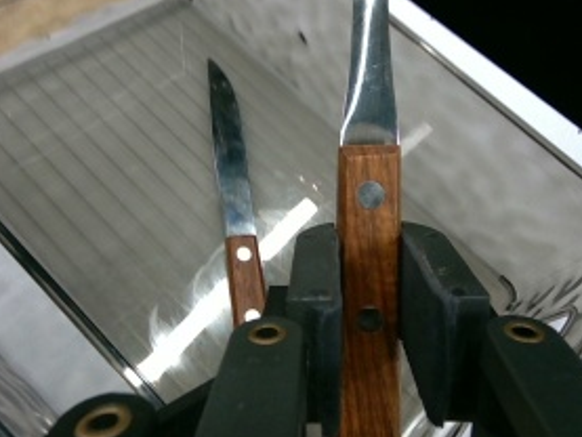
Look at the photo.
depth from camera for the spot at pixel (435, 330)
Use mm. Close to 69 mm.
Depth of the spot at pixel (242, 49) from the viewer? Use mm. The spot at pixel (242, 49) sits about 261 mm away.
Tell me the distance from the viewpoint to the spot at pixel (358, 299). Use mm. I'd estimate 87 mm.
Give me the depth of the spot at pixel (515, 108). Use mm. I'd estimate 278 mm.
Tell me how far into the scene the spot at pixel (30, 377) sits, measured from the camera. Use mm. Depth: 172 mm.
